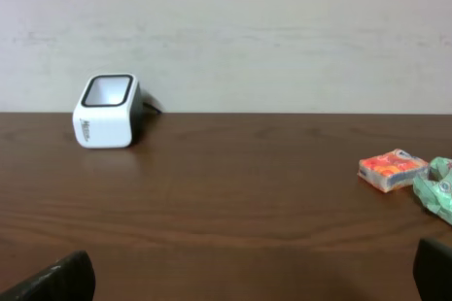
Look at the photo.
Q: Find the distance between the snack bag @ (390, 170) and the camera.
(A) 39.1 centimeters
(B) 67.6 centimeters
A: (A) 39.1 centimeters
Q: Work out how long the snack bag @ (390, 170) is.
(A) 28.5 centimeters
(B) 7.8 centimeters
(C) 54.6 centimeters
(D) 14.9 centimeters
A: (B) 7.8 centimeters
